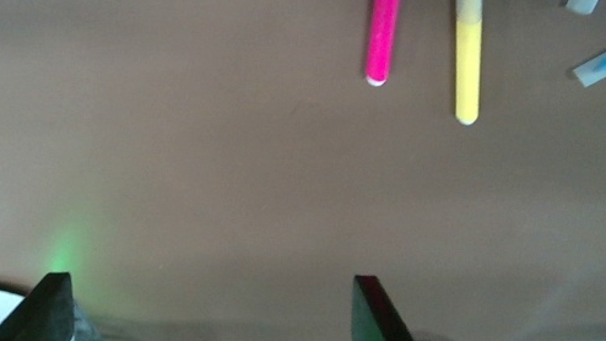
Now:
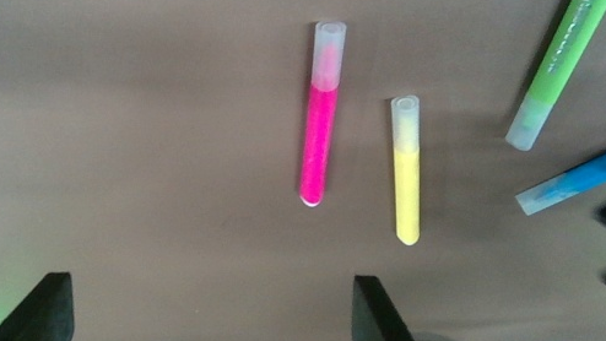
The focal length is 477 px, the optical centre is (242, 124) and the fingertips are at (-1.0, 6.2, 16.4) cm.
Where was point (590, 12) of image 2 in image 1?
out of view
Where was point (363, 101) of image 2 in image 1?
out of view
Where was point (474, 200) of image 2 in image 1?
[533, 72]
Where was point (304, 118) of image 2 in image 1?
out of view
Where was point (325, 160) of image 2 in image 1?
[392, 35]
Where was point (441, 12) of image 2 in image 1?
out of view
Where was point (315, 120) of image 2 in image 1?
out of view
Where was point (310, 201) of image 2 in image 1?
[377, 80]
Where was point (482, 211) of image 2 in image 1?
[541, 84]
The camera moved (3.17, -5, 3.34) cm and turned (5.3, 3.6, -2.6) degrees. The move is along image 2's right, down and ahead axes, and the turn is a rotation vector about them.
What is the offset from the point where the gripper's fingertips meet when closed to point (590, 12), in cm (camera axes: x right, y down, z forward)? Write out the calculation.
In image 1: out of view, so can't triangulate
Depth by eye ~ 23.3 cm
Right of the camera ~ 17.2 cm
Down from the camera ~ -5.5 cm
Offset = (right, down, depth) - fingertips = (17.2, -5.5, 23.3) - (-1.0, 6.2, 16.4) = (18.2, -11.7, 6.9) cm
Is that point where the fingertips would close? no
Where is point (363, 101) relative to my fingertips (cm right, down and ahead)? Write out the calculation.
In image 1: out of view, so can't triangulate
Depth by eye ~ 28.1 cm
Right of the camera = (x - centre x) * depth / focal length = (363 - 242) * 28.1 / 477 = 7.1 cm
Down from the camera = (y - centre y) * depth / focal length = (101 - 124) * 28.1 / 477 = -1.4 cm
Offset = (right, down, depth) - fingertips = (7.1, -1.4, 28.1) - (-1.0, 6.2, 16.4) = (8.1, -7.6, 11.7) cm
Is that point where the fingertips would close? no
